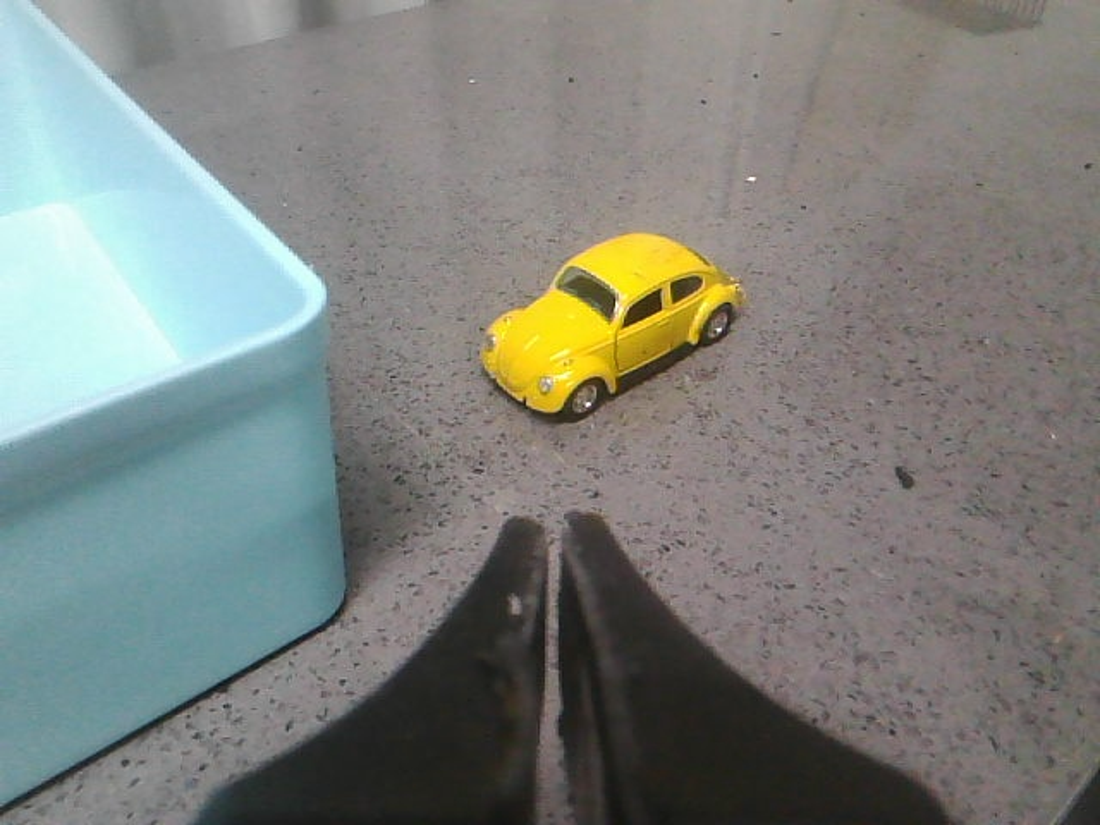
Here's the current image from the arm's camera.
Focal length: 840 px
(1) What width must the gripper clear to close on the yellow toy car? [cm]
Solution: My estimate is 4.7 centimetres.
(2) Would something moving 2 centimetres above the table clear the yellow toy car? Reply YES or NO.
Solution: NO
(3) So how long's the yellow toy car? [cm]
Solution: It's about 9.1 centimetres long.
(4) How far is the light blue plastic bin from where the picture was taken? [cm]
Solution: Looks like 17.4 centimetres.
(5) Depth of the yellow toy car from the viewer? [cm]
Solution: Close to 29.6 centimetres.
